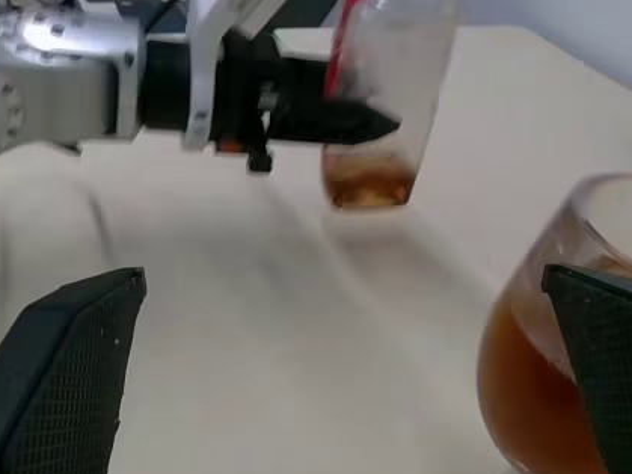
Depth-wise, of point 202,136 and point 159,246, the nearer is point 202,136.
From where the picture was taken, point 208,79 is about 310 millimeters away.
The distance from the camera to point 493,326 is 196 millimeters.
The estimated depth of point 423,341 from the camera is 363 millimeters.
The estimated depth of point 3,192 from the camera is 412 millimeters.
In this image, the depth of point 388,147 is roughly 388 millimeters.
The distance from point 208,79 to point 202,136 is 36 millimeters.
